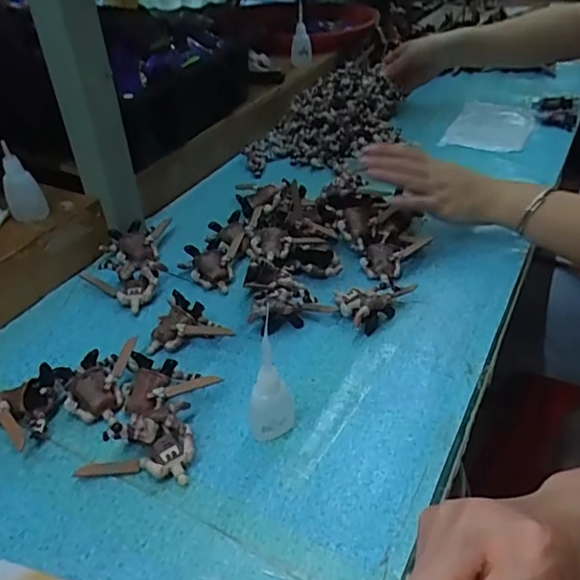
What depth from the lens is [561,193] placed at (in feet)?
1.802

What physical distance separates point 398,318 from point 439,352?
0.179 ft

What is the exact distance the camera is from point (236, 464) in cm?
40.0

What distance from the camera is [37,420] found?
416 mm

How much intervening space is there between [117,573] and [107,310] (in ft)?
0.832

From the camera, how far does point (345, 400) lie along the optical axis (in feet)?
1.450

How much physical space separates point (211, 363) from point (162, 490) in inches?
4.82

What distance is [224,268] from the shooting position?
555 millimetres

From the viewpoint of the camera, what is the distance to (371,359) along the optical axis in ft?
1.569

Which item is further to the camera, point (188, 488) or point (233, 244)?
point (233, 244)

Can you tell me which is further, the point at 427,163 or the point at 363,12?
the point at 363,12

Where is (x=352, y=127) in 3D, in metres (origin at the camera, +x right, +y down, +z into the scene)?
(0.088, -0.228, 0.768)

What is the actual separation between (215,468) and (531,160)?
0.679 meters

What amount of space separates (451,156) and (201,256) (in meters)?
0.464

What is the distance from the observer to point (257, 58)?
35.35 inches

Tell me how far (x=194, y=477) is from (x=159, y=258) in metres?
0.266

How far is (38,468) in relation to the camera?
0.398 m

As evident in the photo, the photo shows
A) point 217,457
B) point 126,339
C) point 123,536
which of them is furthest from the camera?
point 126,339

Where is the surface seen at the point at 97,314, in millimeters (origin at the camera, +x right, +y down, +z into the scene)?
(-185, 24, 526)

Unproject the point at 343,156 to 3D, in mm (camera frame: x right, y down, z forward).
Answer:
(75, -187, 766)

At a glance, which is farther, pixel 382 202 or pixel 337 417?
pixel 382 202

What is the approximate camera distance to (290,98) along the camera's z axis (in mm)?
854

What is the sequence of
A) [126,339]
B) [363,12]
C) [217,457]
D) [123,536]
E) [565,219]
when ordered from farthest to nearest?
[363,12] → [565,219] → [126,339] → [217,457] → [123,536]
